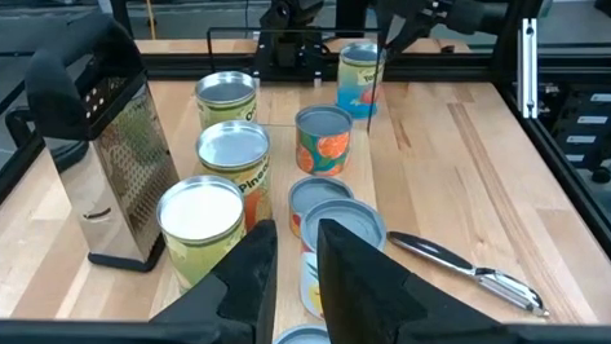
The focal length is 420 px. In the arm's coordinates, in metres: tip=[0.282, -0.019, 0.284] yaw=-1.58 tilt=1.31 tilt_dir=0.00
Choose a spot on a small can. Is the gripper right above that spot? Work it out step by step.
Small can: at (224, 88)
Where the gripper would land: below the image
Error right in the image: about -0.049 m
Error up in the image: about 0.346 m
Image right, in the arm's axes = (cos(yaw), sin(yaw)) = (cos(-1.58), sin(-1.58)) = (-0.009, -1.000)
Image up, in the arm's axes = (-sin(yaw), cos(yaw)) = (1.000, -0.009)
Move = error right * image right + error up * image up = -0.049 * (-0.009, -1.000) + 0.346 * (1.000, -0.009) = (0.346, 0.046) m
New position = tip + move = (0.282, -0.019) + (0.346, 0.046) = (0.628, 0.027) m
Distance to move = sqrt(0.346^2 + 0.046^2) = 0.349 m
Lined up (within 0.02 m)? 0.349 >= 0.02, so no
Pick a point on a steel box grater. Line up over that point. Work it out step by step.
Steel box grater: at (92, 111)
Where the gripper would land: below the image
Error right in the image: about -0.150 m
Error up in the image: about 0.232 m
Image right, in the arm's axes = (cos(yaw), sin(yaw)) = (cos(-1.58), sin(-1.58)) = (-0.009, -1.000)
Image up, in the arm's axes = (-sin(yaw), cos(yaw)) = (1.000, -0.009)
Move = error right * image right + error up * image up = -0.150 * (-0.009, -1.000) + 0.232 * (1.000, -0.009) = (0.233, 0.148) m
New position = tip + move = (0.282, -0.019) + (0.233, 0.148) = (0.515, 0.129) m
Distance to move = sqrt(0.233^2 + 0.148^2) = 0.276 m
Lined up to begin with (within 0.02 m)? 0.276 >= 0.02, so no
